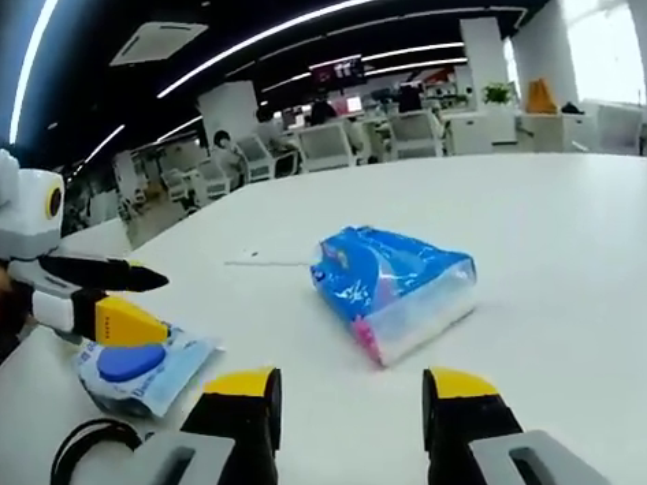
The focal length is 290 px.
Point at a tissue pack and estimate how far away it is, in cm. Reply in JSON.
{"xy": [397, 288], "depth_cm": 19.7}
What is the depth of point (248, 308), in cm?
32.4
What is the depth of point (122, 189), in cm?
421.4
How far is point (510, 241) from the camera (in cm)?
33.6
